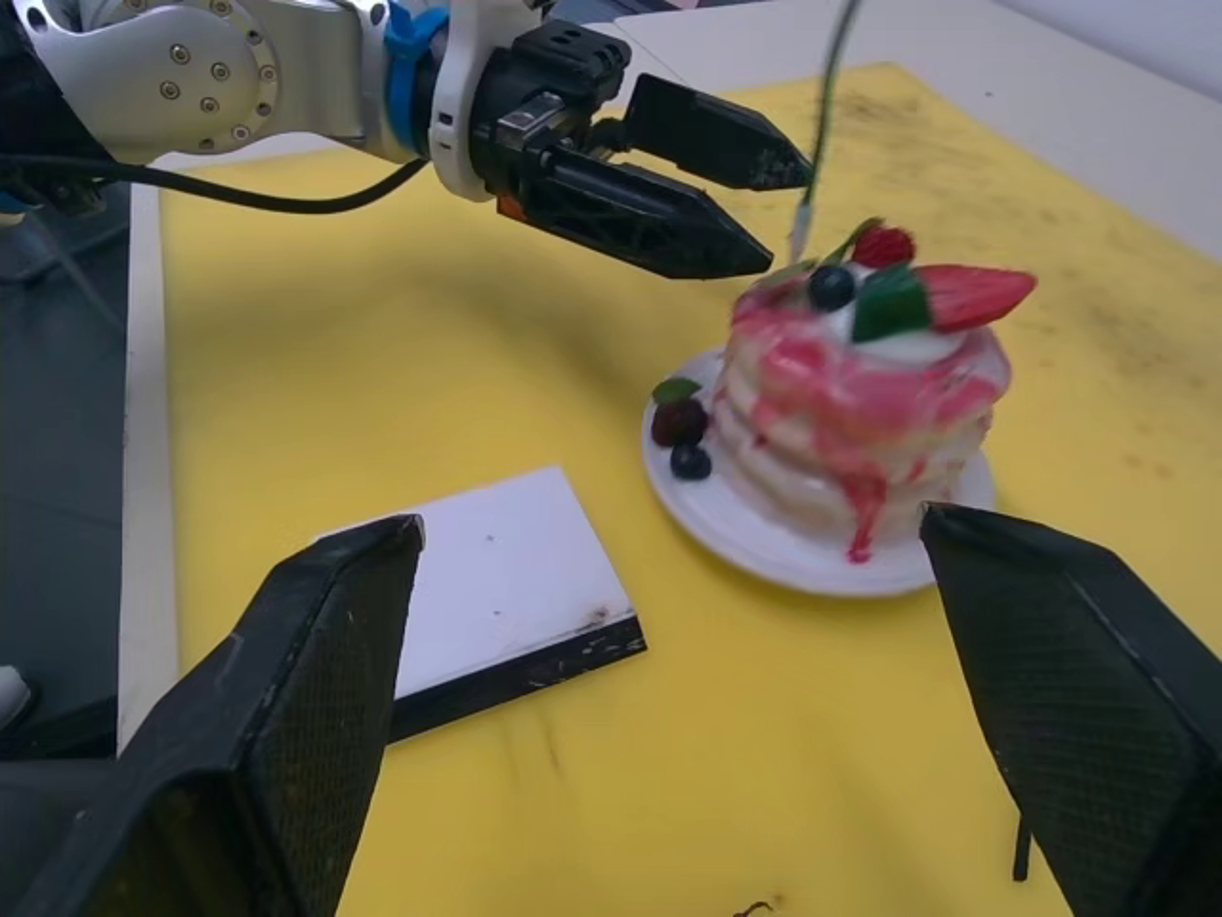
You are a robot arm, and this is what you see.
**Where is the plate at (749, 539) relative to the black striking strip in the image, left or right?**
right

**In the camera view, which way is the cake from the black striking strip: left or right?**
right

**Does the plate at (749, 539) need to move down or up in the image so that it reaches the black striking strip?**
down

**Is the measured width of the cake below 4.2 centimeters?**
no

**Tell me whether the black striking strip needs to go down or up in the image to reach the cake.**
up

